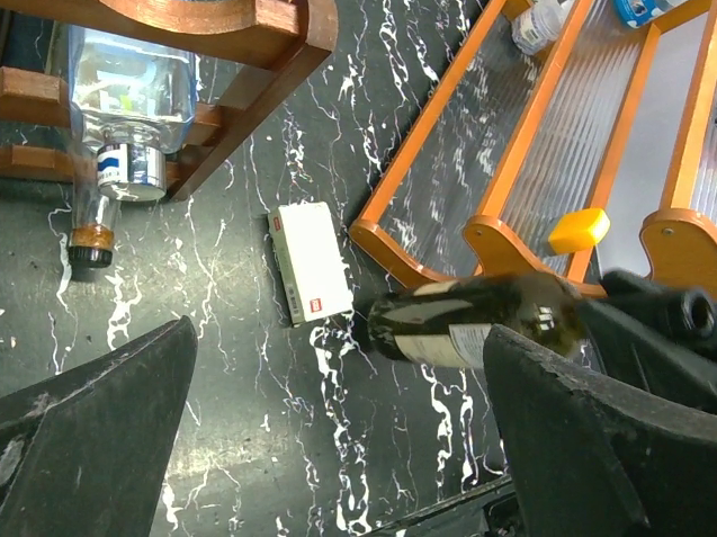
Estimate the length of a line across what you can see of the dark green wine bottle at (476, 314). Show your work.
Physical size ≈ 6.9 cm
Endpoints: (474, 277), (480, 367)
Size in the image = √((480 − 474)² + (367 − 277)²) = 90 px
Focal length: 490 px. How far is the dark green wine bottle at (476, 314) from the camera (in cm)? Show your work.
Depth = focal length × physical size ÷ size in the image = 490 × 6.9 ÷ 90 = 37.6 cm
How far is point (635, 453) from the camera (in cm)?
7.2
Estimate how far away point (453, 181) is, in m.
0.63
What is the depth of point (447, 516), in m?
0.56
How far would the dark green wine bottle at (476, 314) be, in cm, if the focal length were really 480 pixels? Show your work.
Depth = focal length × physical size ÷ size in the image = 480 × 6.9 ÷ 90 = 36.8 cm
